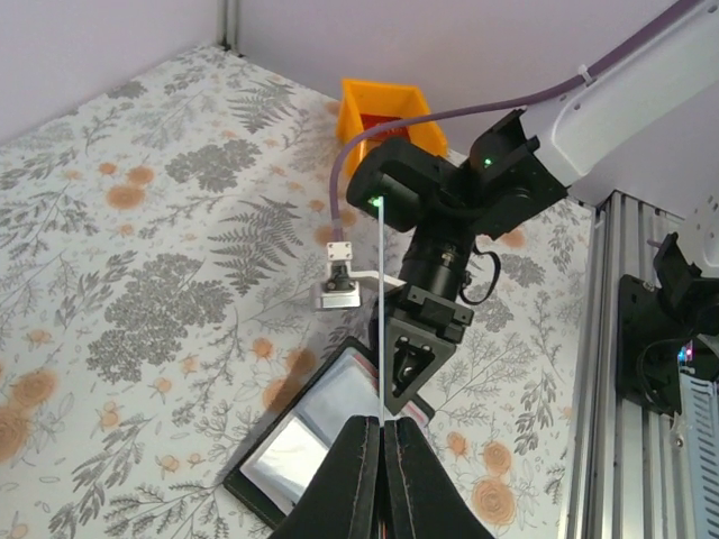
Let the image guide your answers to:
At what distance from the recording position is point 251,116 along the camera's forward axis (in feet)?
2.349

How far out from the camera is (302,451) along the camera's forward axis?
405 mm

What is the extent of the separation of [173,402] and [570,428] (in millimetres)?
378

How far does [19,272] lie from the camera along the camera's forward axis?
1.533 feet

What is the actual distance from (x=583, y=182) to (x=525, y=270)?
28.8cm

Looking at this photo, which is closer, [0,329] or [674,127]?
[0,329]

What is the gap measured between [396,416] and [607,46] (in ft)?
1.966

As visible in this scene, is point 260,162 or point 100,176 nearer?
point 100,176

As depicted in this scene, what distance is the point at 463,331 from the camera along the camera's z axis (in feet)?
1.307

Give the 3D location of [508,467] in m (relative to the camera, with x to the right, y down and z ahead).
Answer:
(0.137, 0.181, 0.440)

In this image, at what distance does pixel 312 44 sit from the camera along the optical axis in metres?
0.830

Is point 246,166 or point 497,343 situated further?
point 246,166

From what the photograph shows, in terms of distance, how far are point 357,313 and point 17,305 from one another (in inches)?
12.46

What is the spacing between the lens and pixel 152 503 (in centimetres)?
36.4

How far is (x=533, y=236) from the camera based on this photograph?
0.672 m

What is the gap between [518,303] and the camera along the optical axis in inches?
22.83

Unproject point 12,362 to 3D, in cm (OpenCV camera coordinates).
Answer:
(-28.9, 7.7, 41.0)
